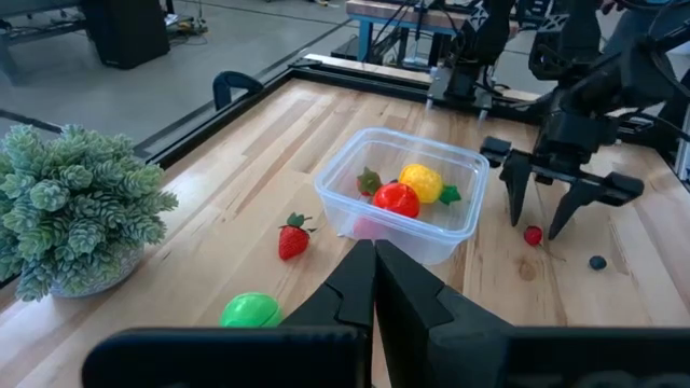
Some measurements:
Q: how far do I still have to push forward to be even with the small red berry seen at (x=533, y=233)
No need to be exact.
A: approx. 27 cm
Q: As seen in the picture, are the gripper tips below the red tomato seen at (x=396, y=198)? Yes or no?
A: yes
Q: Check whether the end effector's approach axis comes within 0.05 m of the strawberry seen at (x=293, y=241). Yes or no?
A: no
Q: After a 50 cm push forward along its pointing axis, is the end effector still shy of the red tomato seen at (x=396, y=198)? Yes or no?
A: no
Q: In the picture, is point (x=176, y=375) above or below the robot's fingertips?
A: below
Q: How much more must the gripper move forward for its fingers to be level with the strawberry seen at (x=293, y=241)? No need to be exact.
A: approx. 23 cm
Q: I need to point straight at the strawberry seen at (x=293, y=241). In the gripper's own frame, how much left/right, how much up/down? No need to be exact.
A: left: 7 cm and down: 11 cm
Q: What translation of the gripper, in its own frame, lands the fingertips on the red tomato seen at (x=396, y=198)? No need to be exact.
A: right: 4 cm, down: 8 cm and forward: 27 cm
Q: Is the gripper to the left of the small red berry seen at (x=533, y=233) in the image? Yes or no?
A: yes
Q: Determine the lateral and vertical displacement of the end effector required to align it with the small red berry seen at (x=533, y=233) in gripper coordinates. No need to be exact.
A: right: 21 cm and down: 12 cm
